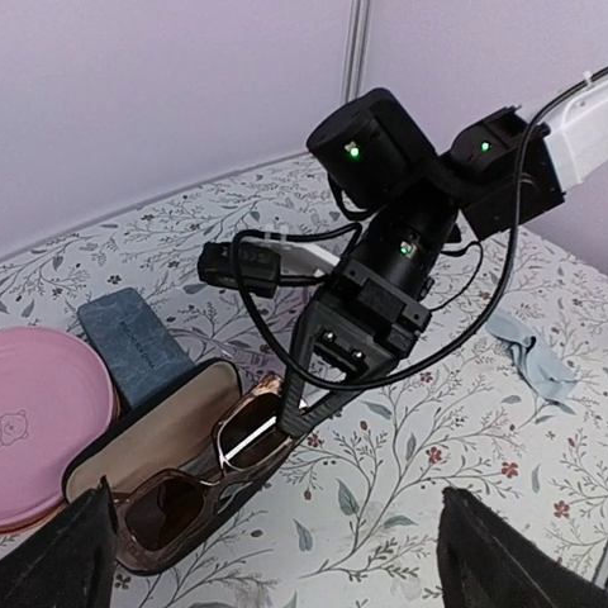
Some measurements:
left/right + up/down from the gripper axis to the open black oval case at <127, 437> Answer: left: 0.097 m and down: 0.108 m
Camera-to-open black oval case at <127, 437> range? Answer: 0.261 m
